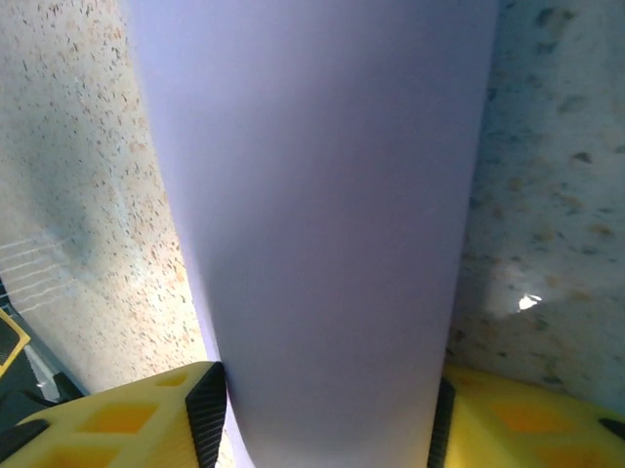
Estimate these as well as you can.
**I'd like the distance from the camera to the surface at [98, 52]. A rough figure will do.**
Around 146 mm

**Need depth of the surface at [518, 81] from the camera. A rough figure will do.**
Around 61 mm

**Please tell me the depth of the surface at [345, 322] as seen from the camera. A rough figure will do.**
Around 67 mm

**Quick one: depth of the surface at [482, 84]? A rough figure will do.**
Around 57 mm

